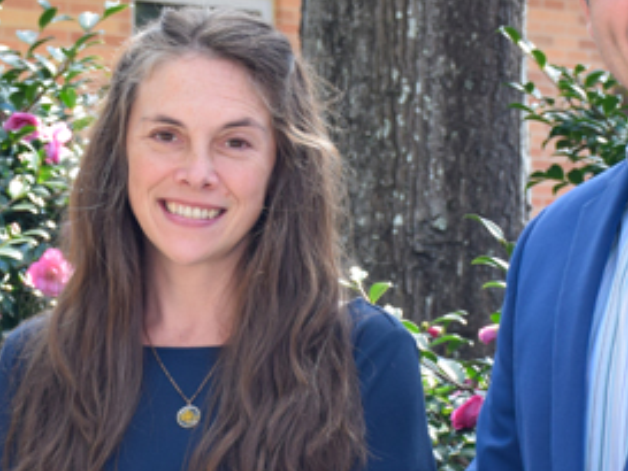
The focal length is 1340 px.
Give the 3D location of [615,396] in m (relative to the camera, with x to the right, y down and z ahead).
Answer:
(0.42, 0.23, 1.93)

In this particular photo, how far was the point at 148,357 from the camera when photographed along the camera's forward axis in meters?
2.18

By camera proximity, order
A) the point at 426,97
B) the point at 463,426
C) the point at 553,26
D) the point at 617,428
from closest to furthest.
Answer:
the point at 617,428 < the point at 463,426 < the point at 426,97 < the point at 553,26

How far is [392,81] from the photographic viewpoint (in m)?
3.94

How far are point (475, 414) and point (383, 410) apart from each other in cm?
57

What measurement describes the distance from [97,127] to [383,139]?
173 centimetres

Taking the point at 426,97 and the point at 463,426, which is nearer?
the point at 463,426

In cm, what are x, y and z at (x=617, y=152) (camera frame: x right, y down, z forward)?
(72, -20, 324)

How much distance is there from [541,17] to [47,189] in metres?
7.18

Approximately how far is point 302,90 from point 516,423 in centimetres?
64

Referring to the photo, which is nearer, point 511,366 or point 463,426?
point 511,366

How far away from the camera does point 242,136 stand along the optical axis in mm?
2170

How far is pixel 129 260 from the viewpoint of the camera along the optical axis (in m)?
2.26

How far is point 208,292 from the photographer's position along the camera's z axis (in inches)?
88.1

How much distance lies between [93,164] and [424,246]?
172 centimetres

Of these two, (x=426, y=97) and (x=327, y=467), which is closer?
(x=327, y=467)

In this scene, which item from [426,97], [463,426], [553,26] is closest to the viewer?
[463,426]

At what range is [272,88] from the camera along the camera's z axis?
86.4 inches

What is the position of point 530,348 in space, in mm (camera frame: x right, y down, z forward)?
(331, 172, 2101)

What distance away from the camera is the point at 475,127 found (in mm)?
3956

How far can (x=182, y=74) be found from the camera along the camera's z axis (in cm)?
218

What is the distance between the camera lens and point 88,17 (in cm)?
380

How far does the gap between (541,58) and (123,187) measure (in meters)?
1.45
